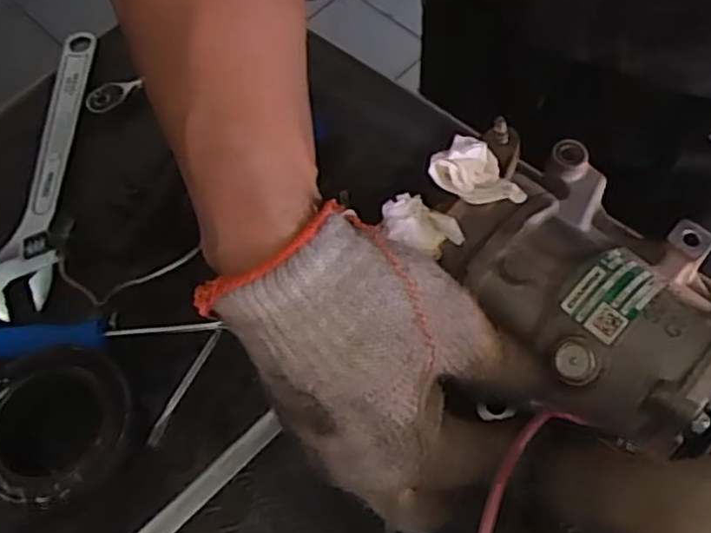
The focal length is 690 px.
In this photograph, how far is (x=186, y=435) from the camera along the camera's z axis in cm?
43.6

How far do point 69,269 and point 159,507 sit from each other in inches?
6.80

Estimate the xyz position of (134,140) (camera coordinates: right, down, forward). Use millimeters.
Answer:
(-158, -91, 510)

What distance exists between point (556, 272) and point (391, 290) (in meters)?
0.100

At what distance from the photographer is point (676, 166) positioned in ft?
1.444

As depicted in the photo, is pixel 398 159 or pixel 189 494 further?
pixel 398 159

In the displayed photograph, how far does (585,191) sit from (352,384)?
0.602 ft

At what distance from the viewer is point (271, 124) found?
0.283m

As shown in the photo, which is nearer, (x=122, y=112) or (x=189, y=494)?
(x=189, y=494)

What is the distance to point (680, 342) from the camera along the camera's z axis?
0.948 feet

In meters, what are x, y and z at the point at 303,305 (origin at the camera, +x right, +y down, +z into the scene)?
(-0.019, 0.014, 0.259)

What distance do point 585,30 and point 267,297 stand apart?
0.584 feet

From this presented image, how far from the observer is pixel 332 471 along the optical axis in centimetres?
27.7

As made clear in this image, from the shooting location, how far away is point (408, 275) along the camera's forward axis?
0.268m

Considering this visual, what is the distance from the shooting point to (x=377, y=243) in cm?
27.5

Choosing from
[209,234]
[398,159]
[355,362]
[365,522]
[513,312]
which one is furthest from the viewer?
[398,159]

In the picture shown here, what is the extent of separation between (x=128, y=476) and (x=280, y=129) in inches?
9.50

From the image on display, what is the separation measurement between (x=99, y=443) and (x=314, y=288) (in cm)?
22.0

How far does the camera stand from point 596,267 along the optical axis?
12.19 inches

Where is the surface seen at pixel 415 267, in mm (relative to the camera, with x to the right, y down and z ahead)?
(24, 0, 273)

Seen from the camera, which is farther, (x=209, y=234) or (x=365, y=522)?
(x=365, y=522)

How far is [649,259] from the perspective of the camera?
343mm

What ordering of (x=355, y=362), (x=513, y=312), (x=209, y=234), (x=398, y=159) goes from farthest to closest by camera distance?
(x=398, y=159)
(x=513, y=312)
(x=209, y=234)
(x=355, y=362)
